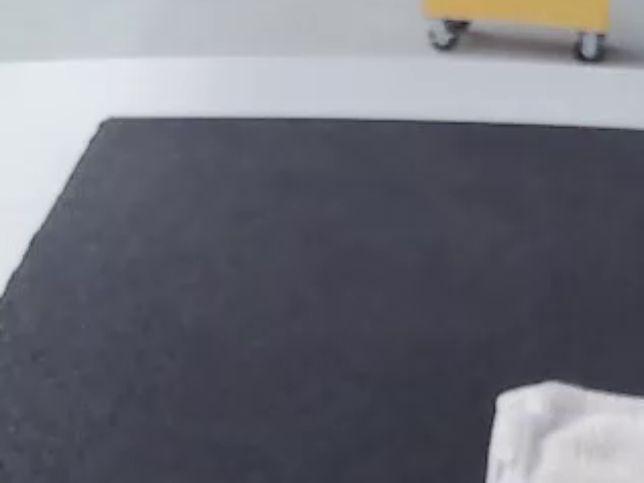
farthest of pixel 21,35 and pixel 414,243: Pixel 21,35
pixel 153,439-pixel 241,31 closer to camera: Pixel 153,439
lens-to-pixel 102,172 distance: 78.7 centimeters
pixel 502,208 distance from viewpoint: 72.5 centimeters
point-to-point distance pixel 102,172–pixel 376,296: 26.7 centimeters
